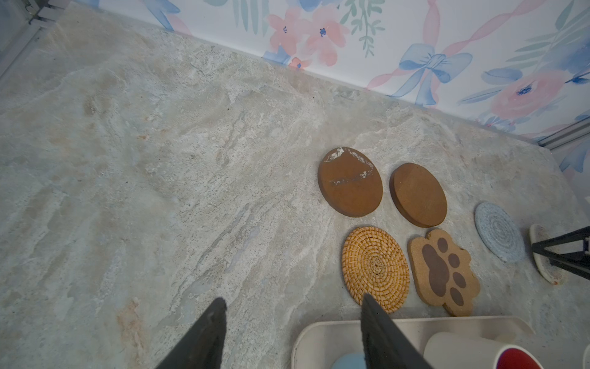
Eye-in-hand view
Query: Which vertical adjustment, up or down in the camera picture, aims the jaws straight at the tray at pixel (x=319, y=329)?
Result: down
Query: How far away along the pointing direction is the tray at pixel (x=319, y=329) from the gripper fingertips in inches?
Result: 3 inches
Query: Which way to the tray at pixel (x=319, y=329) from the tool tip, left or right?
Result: right
